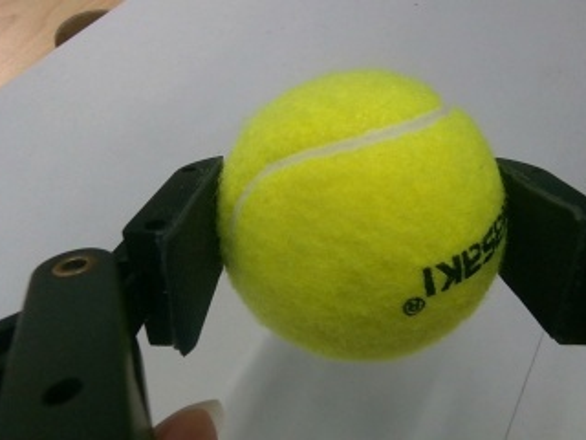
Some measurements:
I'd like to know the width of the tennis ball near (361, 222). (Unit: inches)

2.6 in.

